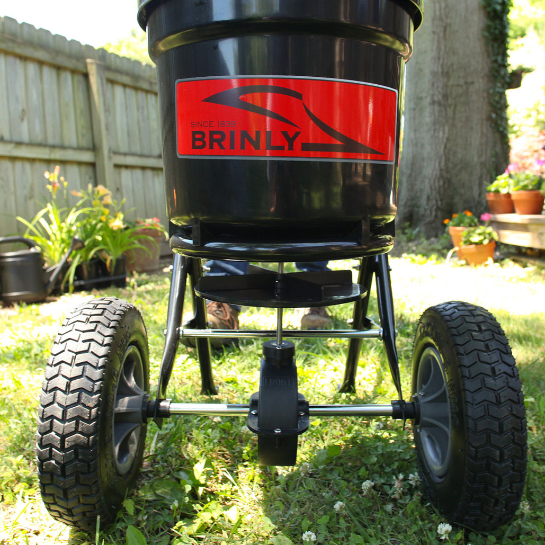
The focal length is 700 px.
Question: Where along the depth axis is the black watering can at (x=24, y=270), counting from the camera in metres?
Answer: 2.7

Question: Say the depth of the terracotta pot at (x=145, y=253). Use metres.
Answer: 3.3

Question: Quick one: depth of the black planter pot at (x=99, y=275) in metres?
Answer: 3.0

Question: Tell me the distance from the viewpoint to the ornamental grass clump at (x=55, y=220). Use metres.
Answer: 2.9

